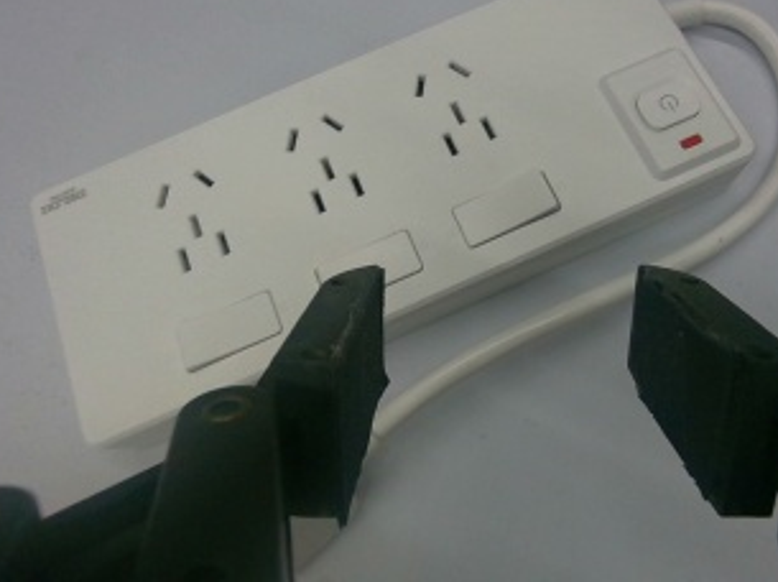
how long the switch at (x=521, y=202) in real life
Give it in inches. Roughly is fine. 1
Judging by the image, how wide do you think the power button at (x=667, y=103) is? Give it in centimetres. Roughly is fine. 2
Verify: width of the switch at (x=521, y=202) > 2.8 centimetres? no
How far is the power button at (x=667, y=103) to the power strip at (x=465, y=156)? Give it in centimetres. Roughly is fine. 6
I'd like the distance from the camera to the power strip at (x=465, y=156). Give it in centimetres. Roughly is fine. 17
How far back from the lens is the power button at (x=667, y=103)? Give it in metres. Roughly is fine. 0.17
